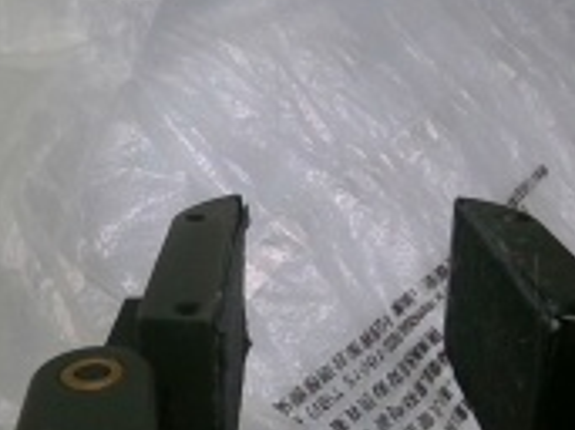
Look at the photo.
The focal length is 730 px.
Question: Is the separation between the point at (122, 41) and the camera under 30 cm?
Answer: Yes

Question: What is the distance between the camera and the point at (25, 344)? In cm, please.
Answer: 12.8 cm

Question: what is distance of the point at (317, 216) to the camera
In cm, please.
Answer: 16.3 cm

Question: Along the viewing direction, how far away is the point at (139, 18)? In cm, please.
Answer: 16.9 cm

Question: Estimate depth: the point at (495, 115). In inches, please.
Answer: 7.9 in

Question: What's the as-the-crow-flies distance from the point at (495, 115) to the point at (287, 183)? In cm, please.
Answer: 7.0 cm

